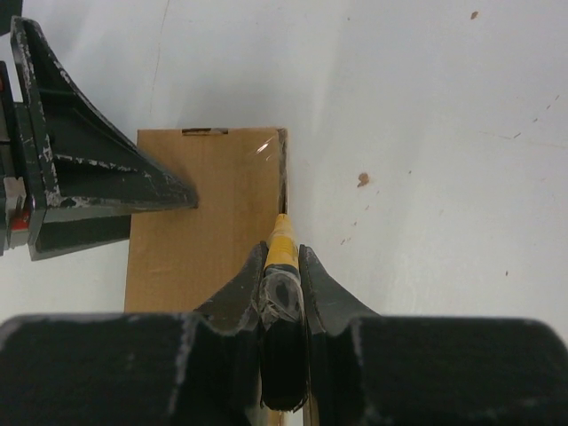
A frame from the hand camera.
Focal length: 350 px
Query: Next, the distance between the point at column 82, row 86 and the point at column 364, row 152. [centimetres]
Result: Somewhere around 23.6cm.
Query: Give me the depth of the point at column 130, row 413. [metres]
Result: 0.029m or so.
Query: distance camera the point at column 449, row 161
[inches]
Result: Approximately 10.3in.
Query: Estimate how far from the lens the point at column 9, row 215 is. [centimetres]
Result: Somewhere near 15.3cm.
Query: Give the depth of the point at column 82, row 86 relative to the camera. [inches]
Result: I'd say 11.2in.
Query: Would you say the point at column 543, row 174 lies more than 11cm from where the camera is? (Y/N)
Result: Y
